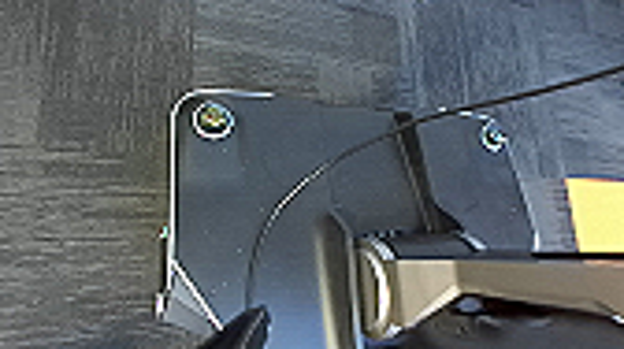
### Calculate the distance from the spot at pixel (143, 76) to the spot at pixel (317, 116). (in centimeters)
The segment joining the spot at pixel (143, 76) and the spot at pixel (317, 116) has a length of 43.7 centimetres.

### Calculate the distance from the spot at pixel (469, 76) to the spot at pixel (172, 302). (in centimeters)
The segment joining the spot at pixel (469, 76) and the spot at pixel (172, 302) has a length of 114.5 centimetres.

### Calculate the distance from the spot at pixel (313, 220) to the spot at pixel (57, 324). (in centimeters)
The segment joining the spot at pixel (313, 220) and the spot at pixel (57, 324) has a length of 51.3 centimetres.

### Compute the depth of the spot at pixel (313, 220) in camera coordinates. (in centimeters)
In camera coordinates, the spot at pixel (313, 220) has a depth of 52.8 centimetres.

